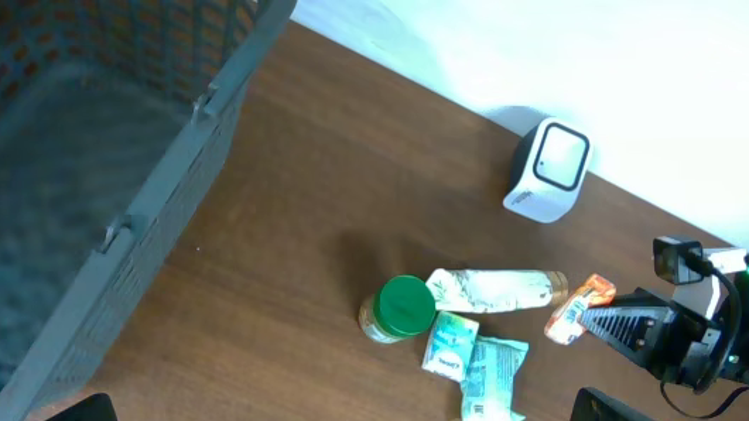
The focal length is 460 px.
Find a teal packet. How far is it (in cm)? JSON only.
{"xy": [451, 339], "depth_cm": 56.0}
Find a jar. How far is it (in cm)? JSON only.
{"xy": [397, 311], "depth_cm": 50.1}
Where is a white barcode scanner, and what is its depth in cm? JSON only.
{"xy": [551, 157], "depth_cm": 64.3}
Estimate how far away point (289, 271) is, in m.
0.568
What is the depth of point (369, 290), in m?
0.587
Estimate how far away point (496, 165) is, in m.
0.706
